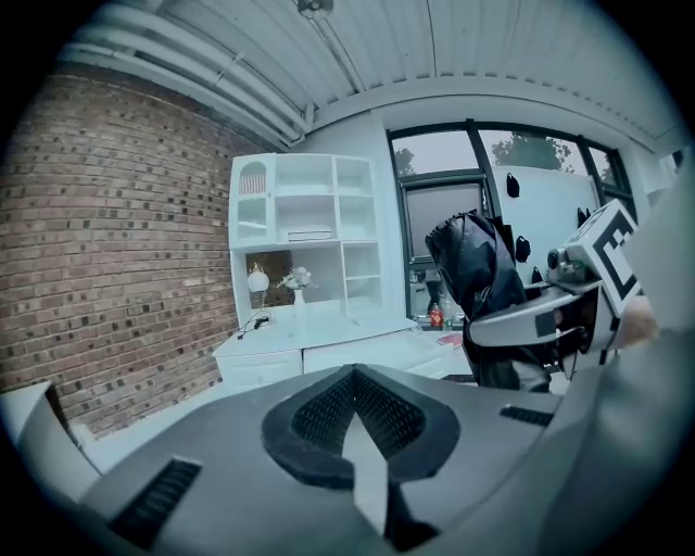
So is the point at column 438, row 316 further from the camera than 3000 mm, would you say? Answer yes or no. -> no
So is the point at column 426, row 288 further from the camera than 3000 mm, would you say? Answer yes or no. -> no
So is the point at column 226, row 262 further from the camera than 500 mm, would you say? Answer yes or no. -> yes
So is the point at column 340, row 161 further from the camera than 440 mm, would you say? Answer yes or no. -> yes
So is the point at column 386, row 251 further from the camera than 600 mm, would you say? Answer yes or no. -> yes
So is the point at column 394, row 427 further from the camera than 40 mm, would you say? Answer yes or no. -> yes
